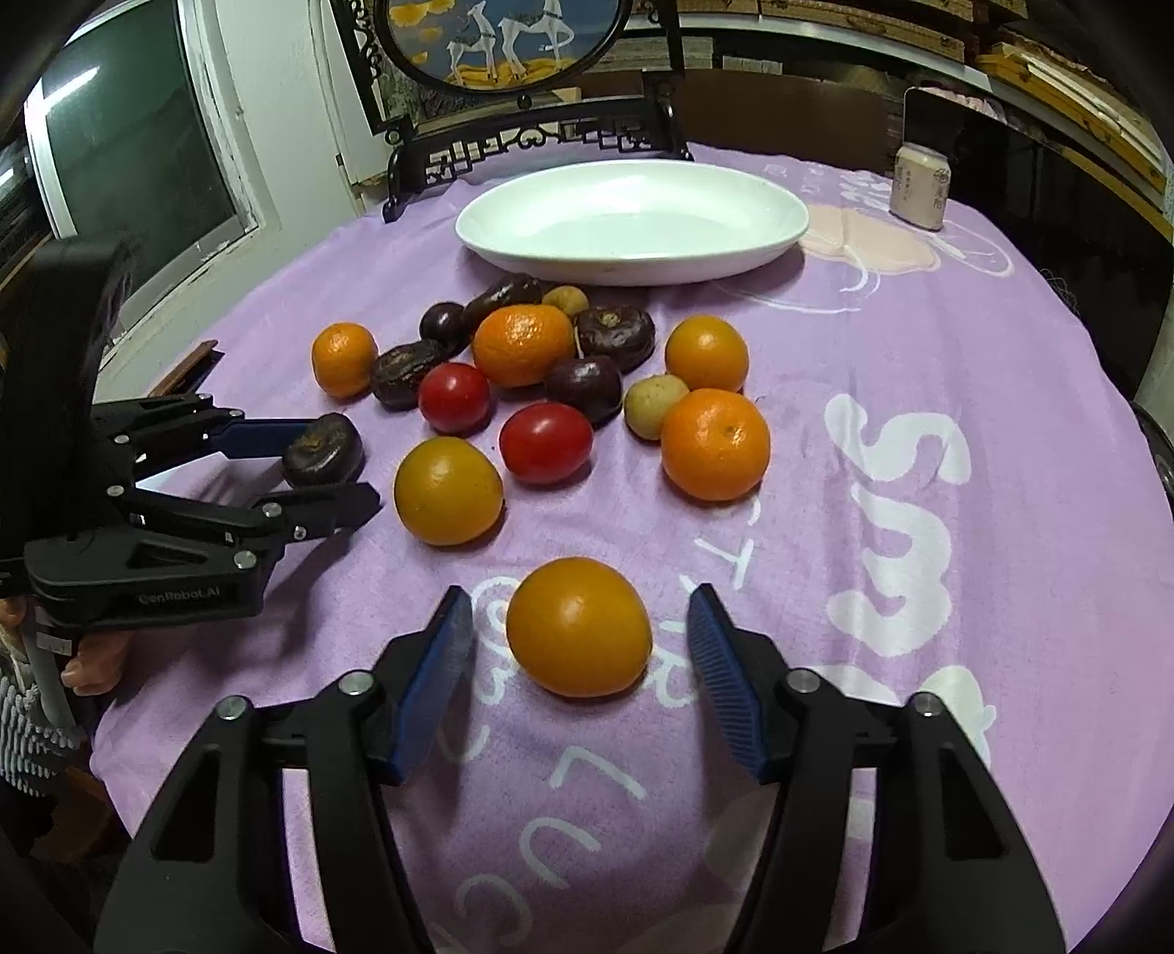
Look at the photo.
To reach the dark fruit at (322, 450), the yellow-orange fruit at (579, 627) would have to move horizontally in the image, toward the left.
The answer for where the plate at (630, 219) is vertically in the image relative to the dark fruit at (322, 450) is up.
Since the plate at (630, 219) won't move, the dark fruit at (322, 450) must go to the right in the image to meet it.
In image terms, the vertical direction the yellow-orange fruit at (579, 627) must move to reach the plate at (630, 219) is up.
